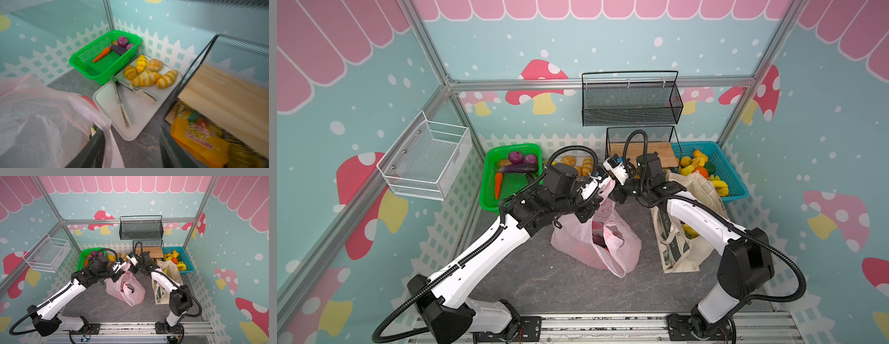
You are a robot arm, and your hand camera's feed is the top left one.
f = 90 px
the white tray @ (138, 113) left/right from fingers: 3.0 centimeters right
